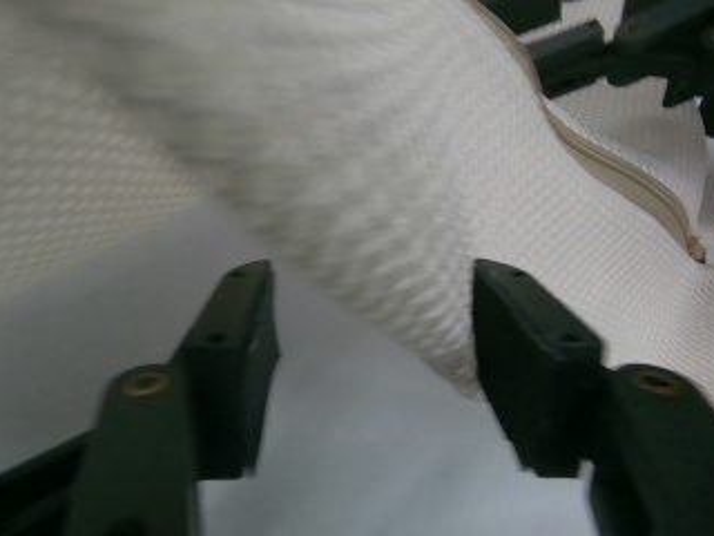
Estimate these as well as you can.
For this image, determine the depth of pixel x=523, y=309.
Its depth is about 8.0cm.
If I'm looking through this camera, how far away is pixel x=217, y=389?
It's about 6.9cm away.
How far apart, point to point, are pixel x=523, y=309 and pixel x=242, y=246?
It's about 11.8cm.
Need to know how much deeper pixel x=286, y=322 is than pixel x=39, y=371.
It's 3.0cm deeper.
